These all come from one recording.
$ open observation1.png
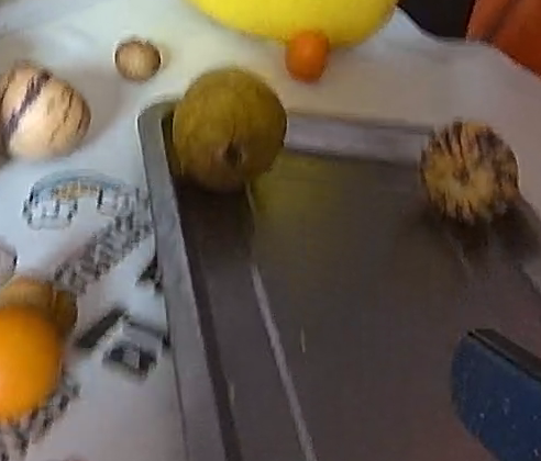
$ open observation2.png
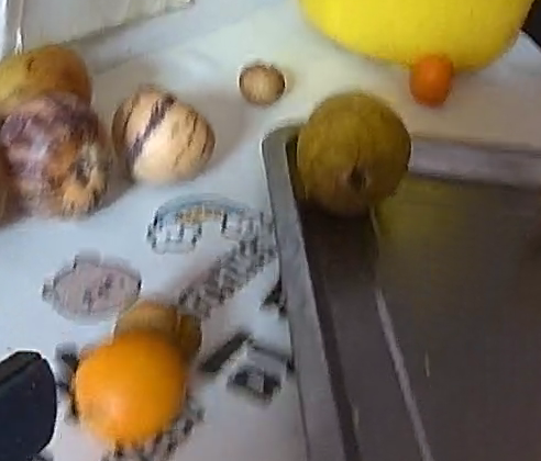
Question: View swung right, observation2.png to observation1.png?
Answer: yes

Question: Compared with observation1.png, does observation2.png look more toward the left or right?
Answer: left

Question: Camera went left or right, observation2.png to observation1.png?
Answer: right

